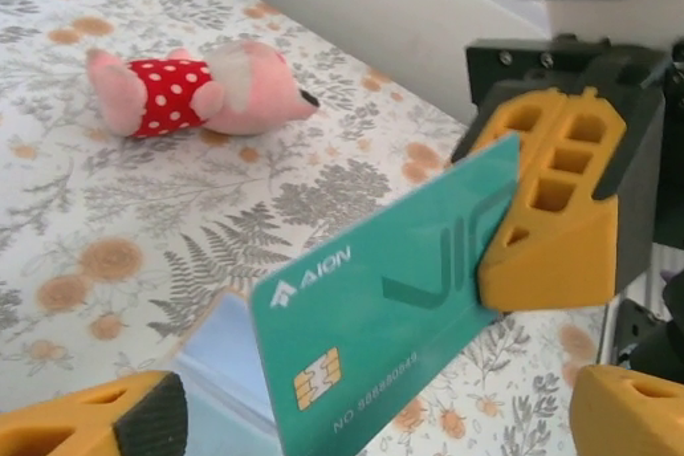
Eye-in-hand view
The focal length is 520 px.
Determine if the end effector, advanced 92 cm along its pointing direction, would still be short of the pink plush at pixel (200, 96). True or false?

false

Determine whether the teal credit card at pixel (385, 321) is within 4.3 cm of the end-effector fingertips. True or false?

true

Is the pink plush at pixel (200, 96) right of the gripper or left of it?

Should be left.

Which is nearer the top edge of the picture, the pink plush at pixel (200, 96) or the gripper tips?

The pink plush at pixel (200, 96) is nearer the top of the picture than the gripper tips.

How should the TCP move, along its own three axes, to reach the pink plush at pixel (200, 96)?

Move 14.9 cm to the left, 4.0 cm down and 37.7 cm forward.

